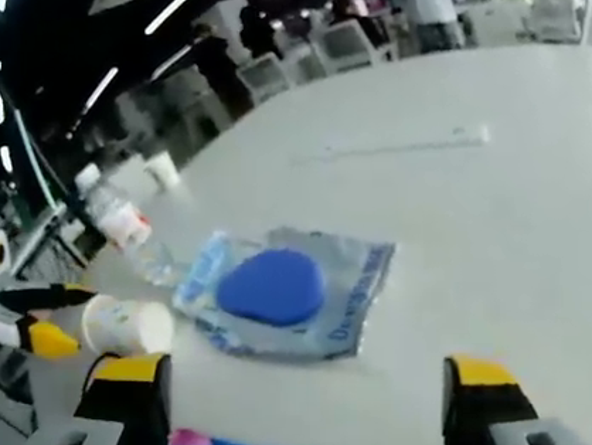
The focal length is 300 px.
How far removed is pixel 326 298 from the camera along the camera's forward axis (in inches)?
8.91

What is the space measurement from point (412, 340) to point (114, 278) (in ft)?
1.607

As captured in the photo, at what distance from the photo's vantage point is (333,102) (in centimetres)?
67.6

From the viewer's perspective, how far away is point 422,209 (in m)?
0.266

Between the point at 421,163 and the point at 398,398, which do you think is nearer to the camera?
the point at 398,398

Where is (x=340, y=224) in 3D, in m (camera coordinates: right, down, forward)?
(0.045, 0.002, 0.301)

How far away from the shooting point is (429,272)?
208mm

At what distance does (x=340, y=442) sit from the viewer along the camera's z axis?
5.49 inches

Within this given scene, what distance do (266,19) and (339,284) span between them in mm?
3842

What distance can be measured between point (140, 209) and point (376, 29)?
2.301 metres

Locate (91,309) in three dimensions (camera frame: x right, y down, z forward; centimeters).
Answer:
(-20.8, 8.7, 24.3)

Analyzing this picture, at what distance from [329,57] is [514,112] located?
2.332m

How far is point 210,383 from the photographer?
0.212 m

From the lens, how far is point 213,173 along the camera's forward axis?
0.630 meters

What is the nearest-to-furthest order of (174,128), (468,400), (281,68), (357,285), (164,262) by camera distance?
1. (468,400)
2. (357,285)
3. (164,262)
4. (281,68)
5. (174,128)

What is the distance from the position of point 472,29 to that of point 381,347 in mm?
3029

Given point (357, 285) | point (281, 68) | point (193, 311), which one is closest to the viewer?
point (357, 285)

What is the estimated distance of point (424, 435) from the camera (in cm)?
12.2

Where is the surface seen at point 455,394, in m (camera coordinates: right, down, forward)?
(0.050, 0.054, 0.073)

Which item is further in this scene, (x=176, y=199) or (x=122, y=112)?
(x=122, y=112)

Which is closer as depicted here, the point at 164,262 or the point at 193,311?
the point at 193,311

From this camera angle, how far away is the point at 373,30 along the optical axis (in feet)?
6.667

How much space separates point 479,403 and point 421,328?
0.117 m
